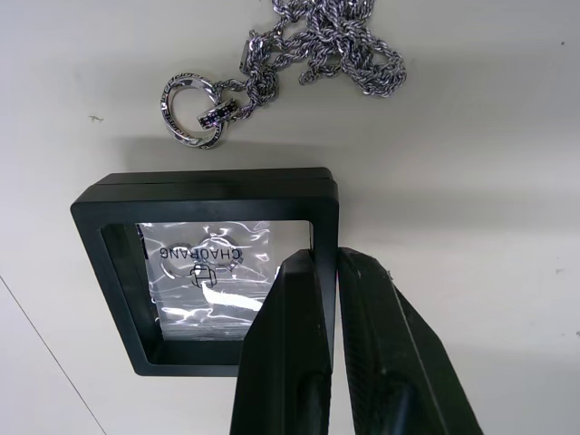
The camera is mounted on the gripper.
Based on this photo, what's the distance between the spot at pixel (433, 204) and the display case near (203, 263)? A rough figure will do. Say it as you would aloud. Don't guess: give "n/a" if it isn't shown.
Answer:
Seven centimetres.
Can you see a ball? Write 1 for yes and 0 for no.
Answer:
0
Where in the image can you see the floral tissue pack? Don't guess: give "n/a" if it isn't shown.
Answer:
n/a
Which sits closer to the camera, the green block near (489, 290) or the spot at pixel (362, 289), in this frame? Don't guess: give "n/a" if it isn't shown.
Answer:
n/a
